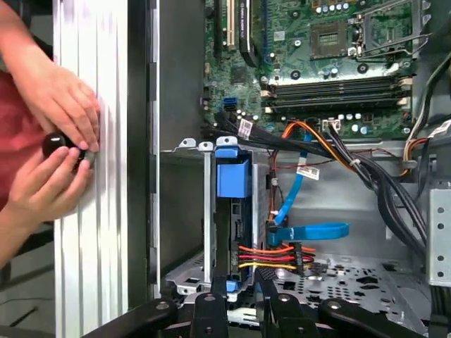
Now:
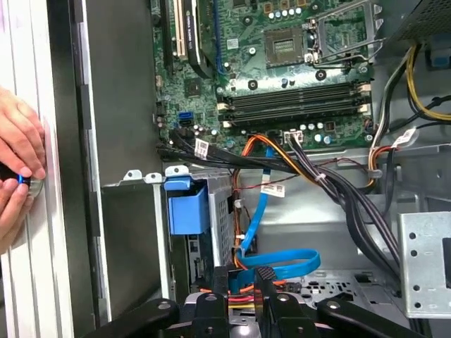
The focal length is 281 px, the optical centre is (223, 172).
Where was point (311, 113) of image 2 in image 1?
[351, 103]
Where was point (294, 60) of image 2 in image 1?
[337, 54]
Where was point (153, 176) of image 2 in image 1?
[205, 144]
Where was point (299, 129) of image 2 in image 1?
[337, 118]
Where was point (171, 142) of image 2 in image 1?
[215, 124]
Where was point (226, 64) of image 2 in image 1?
[272, 54]
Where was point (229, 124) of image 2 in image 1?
[270, 110]
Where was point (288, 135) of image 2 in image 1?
[326, 123]
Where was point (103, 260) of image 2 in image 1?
[156, 214]
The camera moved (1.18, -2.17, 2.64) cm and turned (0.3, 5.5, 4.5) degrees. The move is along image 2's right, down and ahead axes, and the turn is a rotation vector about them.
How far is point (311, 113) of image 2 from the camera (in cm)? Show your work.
Same point in image 1: (351, 103)
Lens distortion: small
Without the rotation = (351, 103) rotated by (-0.3, -5.5, -4.5) degrees = (314, 99)
Disparity in y = 99 - 113 = -14 px
Pixels from centre = 99 - 172 = -73 px
Depth = (focal length · move down - pixels from centre · move ahead) / disparity = (281 · (-2.17) - (-73) · 2.64) / (-14) = (-609.77 - (-192.72)) / (-14) = -417.05 / (-14) = 29.8 cm
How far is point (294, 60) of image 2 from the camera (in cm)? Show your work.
Same point in image 1: (337, 54)
Lens distortion: small
Without the rotation = (337, 54) rotated by (-0.3, -5.5, -4.5) degrees = (297, 52)
Disparity in y = 52 - 60 = -8 px, too small to triangulate
Depth ≈ 30.8 cm
